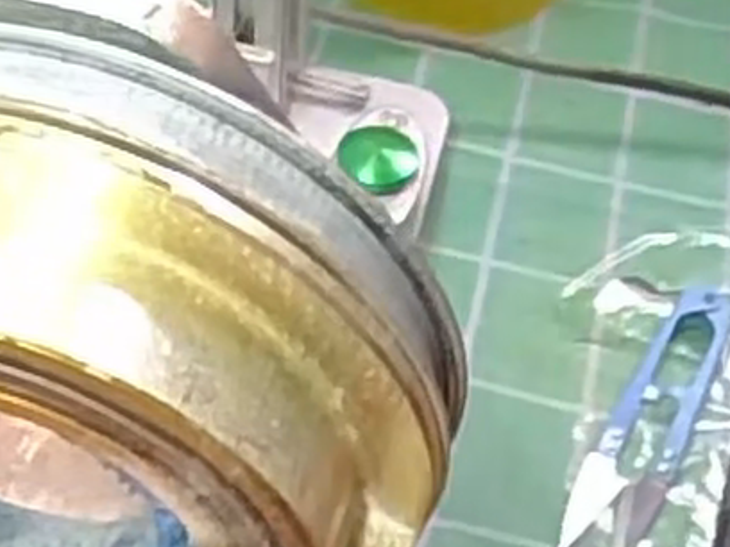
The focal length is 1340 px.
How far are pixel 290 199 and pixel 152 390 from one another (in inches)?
1.27

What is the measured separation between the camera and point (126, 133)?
17.0cm

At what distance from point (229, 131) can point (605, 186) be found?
297mm

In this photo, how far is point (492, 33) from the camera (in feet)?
1.663

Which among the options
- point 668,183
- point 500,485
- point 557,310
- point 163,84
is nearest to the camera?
point 163,84

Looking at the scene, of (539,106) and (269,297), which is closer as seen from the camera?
(269,297)

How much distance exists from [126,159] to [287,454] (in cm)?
4.5

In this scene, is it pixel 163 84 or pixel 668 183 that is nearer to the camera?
pixel 163 84

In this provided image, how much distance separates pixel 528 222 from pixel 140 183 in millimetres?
287

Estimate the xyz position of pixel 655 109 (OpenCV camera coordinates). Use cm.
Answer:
(10.4, -5.8, 47.8)

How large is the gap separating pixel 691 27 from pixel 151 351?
1.287 ft

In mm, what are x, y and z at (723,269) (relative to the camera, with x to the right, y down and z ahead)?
(117, -1, 438)

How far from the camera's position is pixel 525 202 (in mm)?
447

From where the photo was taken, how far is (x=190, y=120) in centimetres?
17.8

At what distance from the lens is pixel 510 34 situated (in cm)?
50.8

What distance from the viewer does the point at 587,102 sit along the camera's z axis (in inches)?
19.29

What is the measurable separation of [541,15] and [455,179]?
0.299ft

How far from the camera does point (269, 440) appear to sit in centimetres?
17.8

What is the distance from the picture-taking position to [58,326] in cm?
16.7

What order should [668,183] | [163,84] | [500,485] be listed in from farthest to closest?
[668,183], [500,485], [163,84]

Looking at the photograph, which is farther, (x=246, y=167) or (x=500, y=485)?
(x=500, y=485)

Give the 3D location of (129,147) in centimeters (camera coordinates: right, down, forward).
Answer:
(-3.0, -1.6, 16.9)

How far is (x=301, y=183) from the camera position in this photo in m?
0.183
